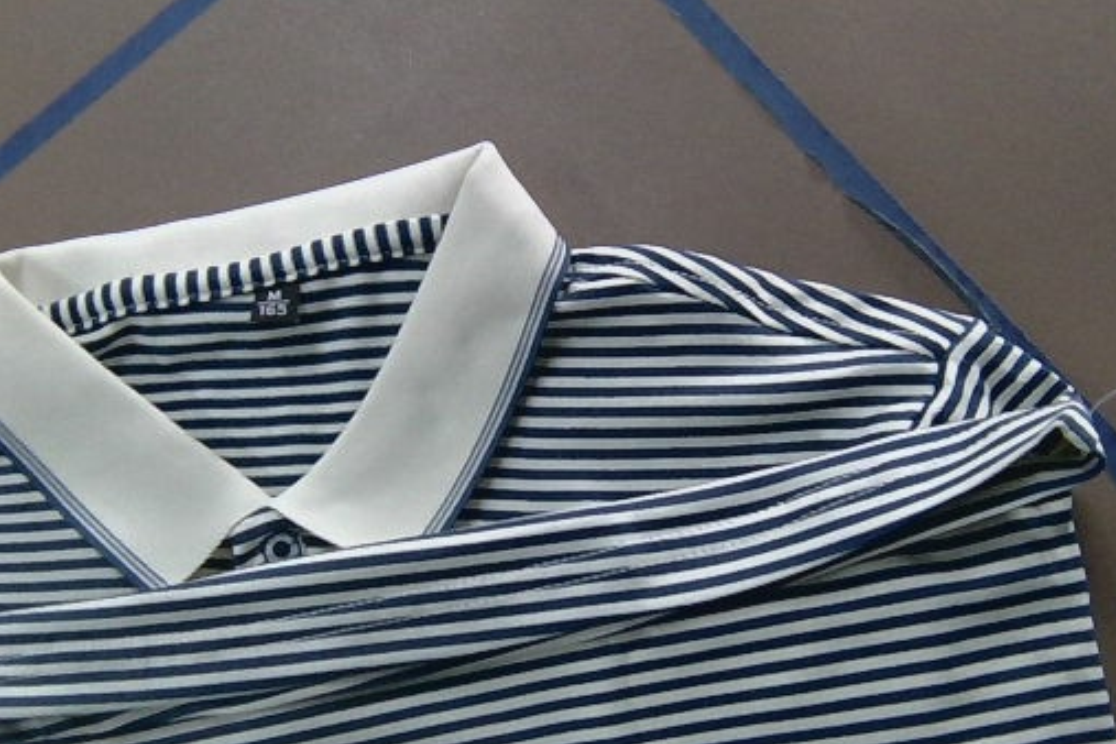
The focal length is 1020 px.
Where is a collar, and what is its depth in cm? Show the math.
Pixel: (152, 496)
Edges: (2, 442), (544, 318)
Size in pixels = sqrt((544 - 2)**2 + (442 - 318)**2) = 556 px
Real size ~ 17.0 cm
Distance = focal length * real size / size in pixels = 1020 * 17.0 / 556 = 31.2 cm
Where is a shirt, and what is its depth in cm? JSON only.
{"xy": [408, 606], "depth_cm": 28.6}
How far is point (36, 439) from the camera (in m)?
0.309
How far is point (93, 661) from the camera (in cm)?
29.3
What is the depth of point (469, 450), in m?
0.304
